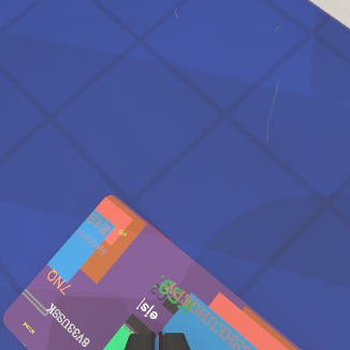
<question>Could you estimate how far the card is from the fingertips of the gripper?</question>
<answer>approximately 1.7 centimeters</answer>
